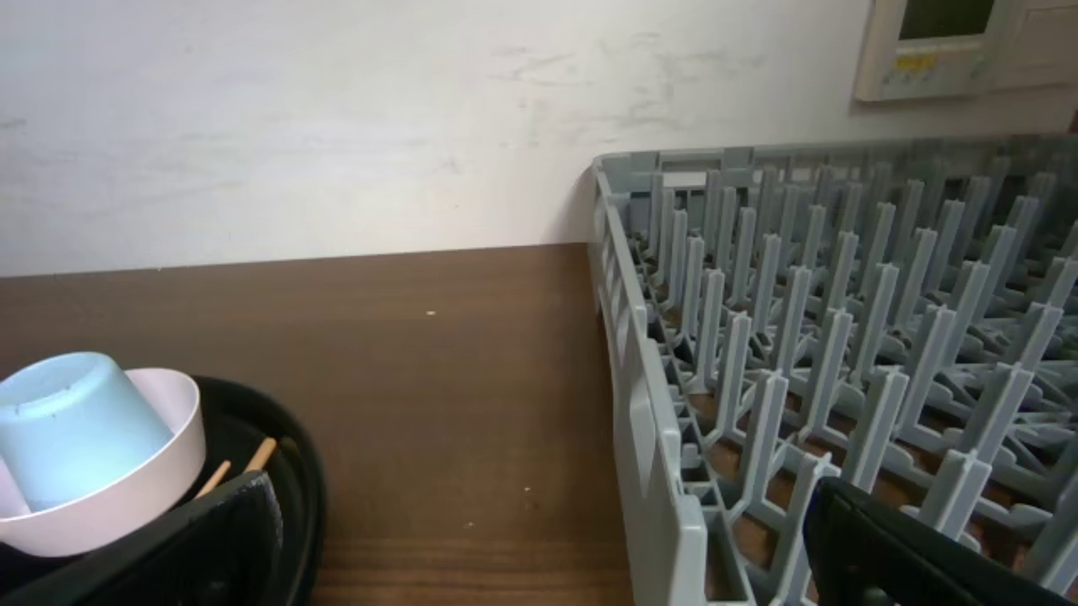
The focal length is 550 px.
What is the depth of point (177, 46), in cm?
54.0
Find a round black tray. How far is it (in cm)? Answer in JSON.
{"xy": [245, 418], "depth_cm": 34.4}
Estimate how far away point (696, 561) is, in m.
0.177
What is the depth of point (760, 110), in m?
0.587
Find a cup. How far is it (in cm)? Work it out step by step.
Position in the image: (85, 430)
Opposite edges: (40, 363), (107, 483)
Size in pixels = sqrt((107 - 40)**2 + (483 - 363)**2) = 137 px
Actual size ~ 7.6 cm
Distance from the camera = focal length * actual size / size in pixels = 550 * 7.6 / 137 = 30.5 cm
